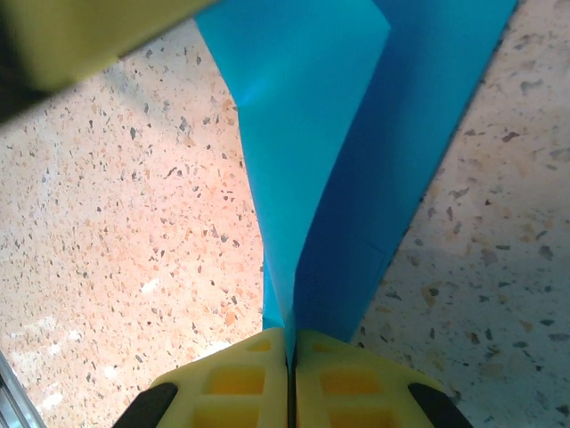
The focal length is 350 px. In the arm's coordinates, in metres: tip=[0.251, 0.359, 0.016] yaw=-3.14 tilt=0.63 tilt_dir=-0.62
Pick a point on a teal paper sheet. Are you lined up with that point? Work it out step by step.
Teal paper sheet: pixel (339, 178)
Going straight down, the gripper lands at: (307, 334)
Error right in the image ≈ 0.012 m
Error up in the image ≈ 0.045 m
Image right, in the arm's axes = (cos(yaw), sin(yaw)) = (cos(-3.14), sin(-3.14)) = (-1.000, -0.002)
Image up, in the arm's axes = (-sin(yaw), cos(yaw)) = (0.002, -1.000)
Move = error right * image right + error up * image up = 0.012 * (-1.000, -0.002) + 0.045 * (0.002, -1.000) = (-0.012, -0.045) m
New position = tip + move = (0.251, 0.359) + (-0.012, -0.045) = (0.239, 0.314) m
Length of the move = sqrt((-0.012)^2 + (-0.045)^2) = 0.047 m
Lined up (within 0.02 m)? 0.047 >= 0.02, so no
